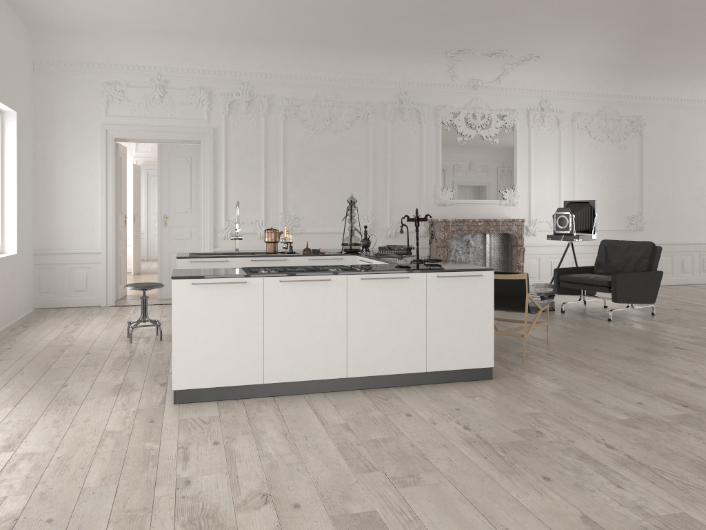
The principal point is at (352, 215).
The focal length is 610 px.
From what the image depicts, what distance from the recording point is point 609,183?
35.9 ft

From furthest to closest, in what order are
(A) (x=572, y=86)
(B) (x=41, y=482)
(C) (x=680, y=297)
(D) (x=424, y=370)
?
(A) (x=572, y=86), (C) (x=680, y=297), (D) (x=424, y=370), (B) (x=41, y=482)

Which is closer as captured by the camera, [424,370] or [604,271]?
[424,370]

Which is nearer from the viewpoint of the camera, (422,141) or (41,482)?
(41,482)

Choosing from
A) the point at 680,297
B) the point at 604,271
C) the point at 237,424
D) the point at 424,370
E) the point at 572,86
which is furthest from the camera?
the point at 572,86

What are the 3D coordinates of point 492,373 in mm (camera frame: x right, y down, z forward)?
(1113, 1248, 4857)

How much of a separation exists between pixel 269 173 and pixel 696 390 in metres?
6.45

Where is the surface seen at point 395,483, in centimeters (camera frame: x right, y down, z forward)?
(21, 131, 298)

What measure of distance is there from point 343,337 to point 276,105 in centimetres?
561

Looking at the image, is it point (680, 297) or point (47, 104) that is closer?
point (47, 104)

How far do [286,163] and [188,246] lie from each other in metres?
2.03

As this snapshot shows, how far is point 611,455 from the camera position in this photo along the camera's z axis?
332 cm

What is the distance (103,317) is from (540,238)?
23.2ft

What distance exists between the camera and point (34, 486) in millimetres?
2944

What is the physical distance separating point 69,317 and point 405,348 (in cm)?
513

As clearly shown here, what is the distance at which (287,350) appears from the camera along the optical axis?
174 inches

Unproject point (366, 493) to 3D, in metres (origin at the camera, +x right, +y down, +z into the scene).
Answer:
(0.06, 1.31, 2.87)

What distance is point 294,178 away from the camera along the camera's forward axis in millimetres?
9447

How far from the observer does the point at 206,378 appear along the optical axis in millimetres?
4265

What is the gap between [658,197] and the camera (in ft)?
36.8

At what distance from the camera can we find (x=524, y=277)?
566 centimetres

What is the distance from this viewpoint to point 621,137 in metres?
11.0

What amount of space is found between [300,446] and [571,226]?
6353 mm
